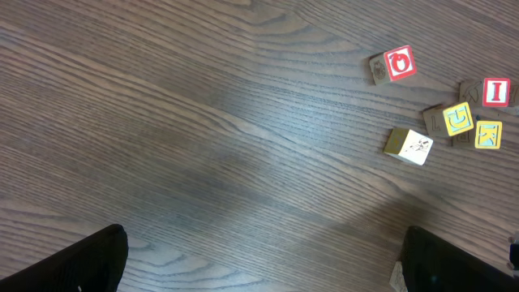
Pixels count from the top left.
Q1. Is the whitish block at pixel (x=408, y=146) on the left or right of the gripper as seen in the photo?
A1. right

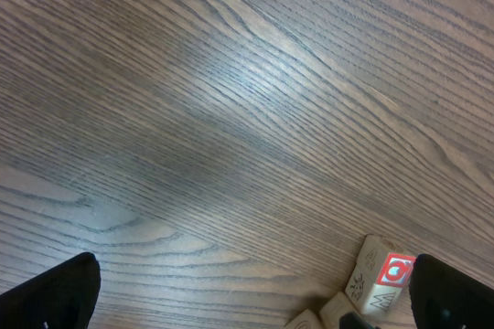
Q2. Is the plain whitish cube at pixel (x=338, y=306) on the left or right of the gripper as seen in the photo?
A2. right

